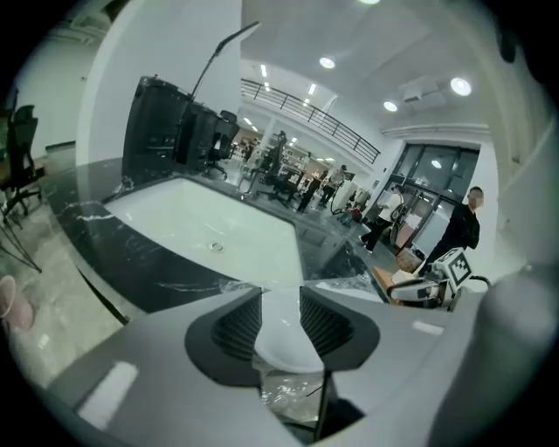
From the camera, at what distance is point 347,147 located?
5.11 metres

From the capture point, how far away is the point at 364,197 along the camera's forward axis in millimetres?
5143

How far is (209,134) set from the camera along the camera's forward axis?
157.8 cm

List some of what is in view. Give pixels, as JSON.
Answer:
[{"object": "white footwear", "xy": [281, 336]}]

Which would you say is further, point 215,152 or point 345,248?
point 215,152

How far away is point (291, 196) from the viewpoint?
2885mm

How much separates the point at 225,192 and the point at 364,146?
7.34m

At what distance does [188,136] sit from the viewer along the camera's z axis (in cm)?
129.3

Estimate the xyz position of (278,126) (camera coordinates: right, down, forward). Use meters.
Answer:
(-0.027, -4.341, 5.105)

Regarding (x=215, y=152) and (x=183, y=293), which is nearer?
(x=183, y=293)

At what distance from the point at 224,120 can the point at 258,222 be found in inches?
89.26

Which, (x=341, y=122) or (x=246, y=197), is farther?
(x=341, y=122)

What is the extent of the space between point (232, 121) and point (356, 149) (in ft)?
19.40

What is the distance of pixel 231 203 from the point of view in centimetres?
40.6

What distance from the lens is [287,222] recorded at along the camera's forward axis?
0.45 m

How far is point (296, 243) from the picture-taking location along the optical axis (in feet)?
1.17

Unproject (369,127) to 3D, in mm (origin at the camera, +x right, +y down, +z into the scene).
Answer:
(4324, -4591, 4775)

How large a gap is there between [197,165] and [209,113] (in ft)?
2.43
